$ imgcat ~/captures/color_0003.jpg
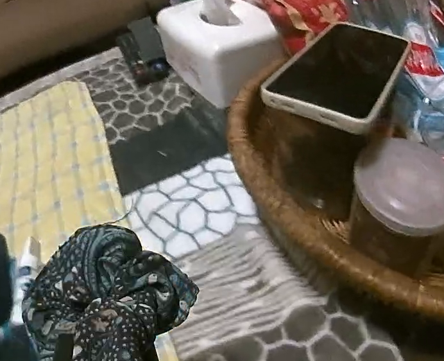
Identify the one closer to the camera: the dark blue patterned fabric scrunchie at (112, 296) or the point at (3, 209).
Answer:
dark blue patterned fabric scrunchie at (112, 296)
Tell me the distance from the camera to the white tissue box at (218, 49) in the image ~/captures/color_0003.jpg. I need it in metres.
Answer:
0.392
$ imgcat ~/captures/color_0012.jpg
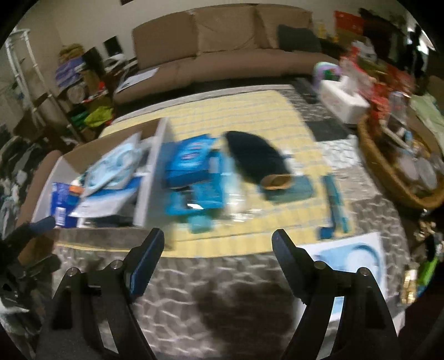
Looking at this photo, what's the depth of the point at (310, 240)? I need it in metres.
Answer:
0.247
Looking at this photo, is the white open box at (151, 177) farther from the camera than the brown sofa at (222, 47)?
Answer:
nope
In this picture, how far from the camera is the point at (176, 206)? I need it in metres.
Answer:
0.282
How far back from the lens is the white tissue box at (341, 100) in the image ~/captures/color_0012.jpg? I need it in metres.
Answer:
0.356
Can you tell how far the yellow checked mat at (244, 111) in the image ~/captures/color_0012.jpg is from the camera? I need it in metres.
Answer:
0.491
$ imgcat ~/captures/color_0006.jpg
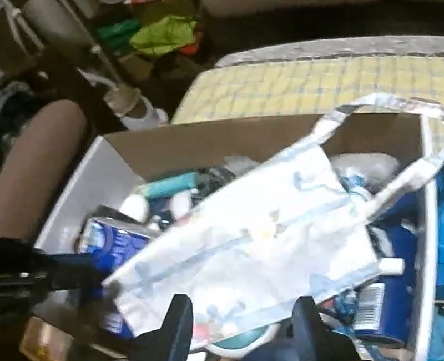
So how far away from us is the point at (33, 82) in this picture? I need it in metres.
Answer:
0.897
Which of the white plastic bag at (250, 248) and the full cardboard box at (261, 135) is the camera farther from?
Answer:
full cardboard box
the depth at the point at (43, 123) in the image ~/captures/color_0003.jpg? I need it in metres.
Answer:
0.510
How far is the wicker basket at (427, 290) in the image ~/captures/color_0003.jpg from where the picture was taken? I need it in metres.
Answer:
0.201
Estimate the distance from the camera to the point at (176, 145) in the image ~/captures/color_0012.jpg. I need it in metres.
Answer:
0.386
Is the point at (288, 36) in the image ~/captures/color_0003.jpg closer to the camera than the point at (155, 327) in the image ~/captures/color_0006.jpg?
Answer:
nope
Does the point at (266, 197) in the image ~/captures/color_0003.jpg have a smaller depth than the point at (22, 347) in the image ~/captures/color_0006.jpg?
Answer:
yep
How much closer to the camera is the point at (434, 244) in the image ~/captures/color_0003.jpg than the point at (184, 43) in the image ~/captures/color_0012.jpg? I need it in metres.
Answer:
0.881
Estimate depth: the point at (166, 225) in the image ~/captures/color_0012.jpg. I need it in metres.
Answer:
0.266
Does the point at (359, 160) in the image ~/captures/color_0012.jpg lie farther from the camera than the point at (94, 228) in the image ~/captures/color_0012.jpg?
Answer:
yep
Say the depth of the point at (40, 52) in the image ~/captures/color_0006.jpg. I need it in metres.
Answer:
0.821
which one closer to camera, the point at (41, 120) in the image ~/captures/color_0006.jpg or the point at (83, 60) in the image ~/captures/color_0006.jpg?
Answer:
point at (41, 120) in the image ~/captures/color_0006.jpg
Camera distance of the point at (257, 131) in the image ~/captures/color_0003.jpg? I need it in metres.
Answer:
0.351
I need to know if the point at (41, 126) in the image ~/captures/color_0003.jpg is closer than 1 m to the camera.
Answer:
yep
